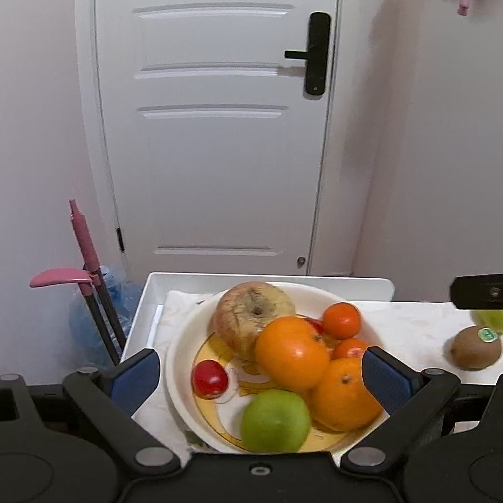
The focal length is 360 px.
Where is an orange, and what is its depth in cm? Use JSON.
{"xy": [291, 351], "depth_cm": 24.7}
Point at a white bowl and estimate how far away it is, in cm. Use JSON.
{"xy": [312, 302], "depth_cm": 37.5}
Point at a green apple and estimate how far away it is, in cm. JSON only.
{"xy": [278, 419], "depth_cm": 23.4}
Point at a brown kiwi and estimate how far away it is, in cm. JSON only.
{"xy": [476, 347], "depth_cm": 31.9}
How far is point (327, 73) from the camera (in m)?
1.006
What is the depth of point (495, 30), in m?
0.455
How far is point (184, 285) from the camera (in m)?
0.386
